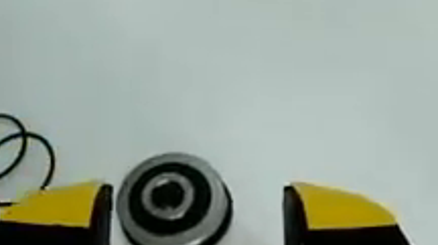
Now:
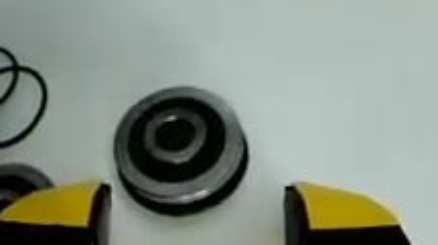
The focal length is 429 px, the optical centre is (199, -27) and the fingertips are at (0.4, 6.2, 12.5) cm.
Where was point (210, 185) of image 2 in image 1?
[200, 235]
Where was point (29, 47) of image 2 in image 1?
[34, 113]
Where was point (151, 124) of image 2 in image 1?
[147, 187]
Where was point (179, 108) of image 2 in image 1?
[170, 172]
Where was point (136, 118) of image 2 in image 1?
[134, 181]
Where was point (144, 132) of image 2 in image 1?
[142, 194]
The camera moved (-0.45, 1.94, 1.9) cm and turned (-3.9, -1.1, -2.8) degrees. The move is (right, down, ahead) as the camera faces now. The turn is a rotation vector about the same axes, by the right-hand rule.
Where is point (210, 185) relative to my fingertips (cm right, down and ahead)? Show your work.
In image 1: (200, 235)
Lens distortion: too large to triangulate
Depth by eye ≈ 11.7 cm
Right of the camera ≈ 0.3 cm
Down from the camera ≈ 6.3 cm
Offset = (right, down, depth) − fingertips = (0.3, 6.3, 11.7) − (0.4, 6.2, 12.5) = (-0.1, 0.1, -0.8) cm
If I closed now, would that point be between the fingertips? yes
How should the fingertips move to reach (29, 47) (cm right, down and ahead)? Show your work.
In image 1: (34, 113)
Lens distortion: too large to triangulate
Depth by eye ≈ 19.3 cm
Right of the camera ≈ -8.2 cm
Down from the camera ≈ 3.6 cm
Offset = (right, down, depth) − fingertips = (-8.2, 3.6, 19.3) − (0.4, 6.2, 12.5) = (-8.6, -2.6, 6.8) cm
If I closed now, would that point be between the fingertips? no
